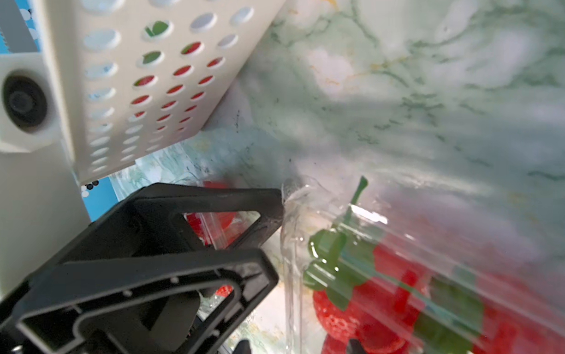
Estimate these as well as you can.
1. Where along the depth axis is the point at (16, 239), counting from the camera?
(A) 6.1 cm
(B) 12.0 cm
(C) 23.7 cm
(B)
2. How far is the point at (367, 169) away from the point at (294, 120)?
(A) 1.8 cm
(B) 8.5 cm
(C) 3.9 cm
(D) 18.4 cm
(C)
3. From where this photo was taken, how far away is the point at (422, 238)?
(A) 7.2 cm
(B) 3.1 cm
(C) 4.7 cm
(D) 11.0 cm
(D)
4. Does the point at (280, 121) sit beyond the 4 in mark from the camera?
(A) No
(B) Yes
(B)
